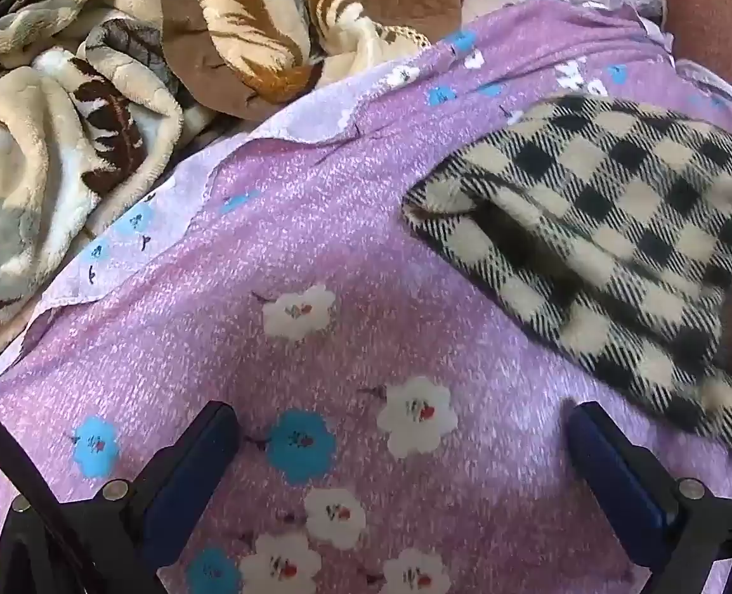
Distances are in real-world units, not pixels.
**Question:** Now find how far the point at 646,346 is from the point at 320,56.
**Answer:** 0.261 m.

**Question:** Who's farther from the camera here, the point at 320,56 or the point at 302,522?
**Answer:** The point at 320,56.

**Question:** When you look at this photo, can you tell me which of the two, the point at 606,107 or the point at 660,307, is positioned farther away from the camera that took it?
**Answer:** The point at 606,107.

